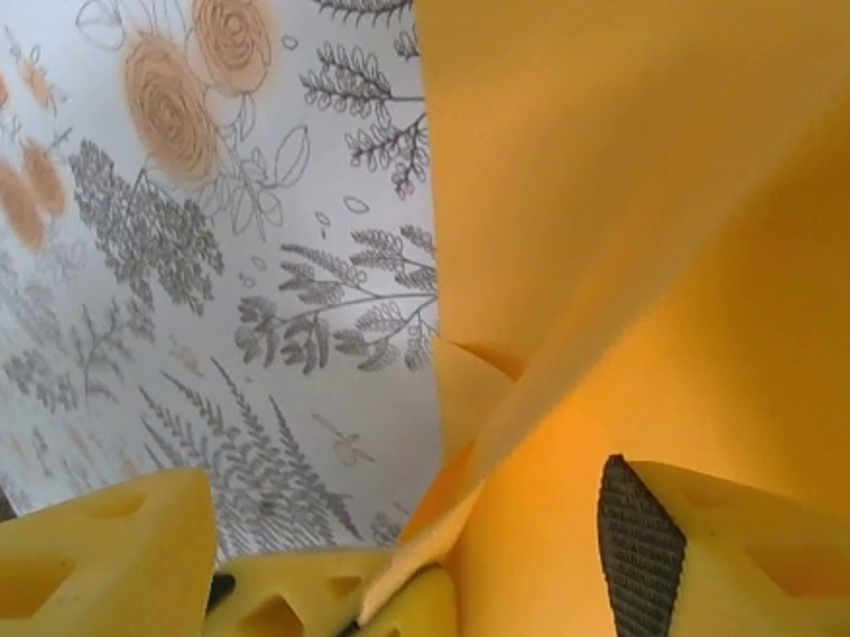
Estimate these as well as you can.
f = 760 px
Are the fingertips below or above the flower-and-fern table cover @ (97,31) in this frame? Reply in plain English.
In the frame, the fingertips are below the flower-and-fern table cover @ (97,31).
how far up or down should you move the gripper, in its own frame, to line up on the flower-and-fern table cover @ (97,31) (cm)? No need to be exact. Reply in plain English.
The TCP, moving up or down in the gripper frame to center on the flower-and-fern table cover @ (97,31), needs to go 3 cm up.
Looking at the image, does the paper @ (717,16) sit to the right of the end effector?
Yep.
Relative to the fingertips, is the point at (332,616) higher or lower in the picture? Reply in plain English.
The point at (332,616) is lower in the picture.
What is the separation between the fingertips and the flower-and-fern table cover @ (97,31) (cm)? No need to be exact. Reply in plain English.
Close to 17 cm.
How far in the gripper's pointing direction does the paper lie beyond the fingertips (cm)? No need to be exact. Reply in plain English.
It's 3 cm.
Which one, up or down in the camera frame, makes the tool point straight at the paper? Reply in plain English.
It has to go up to point at the paper.
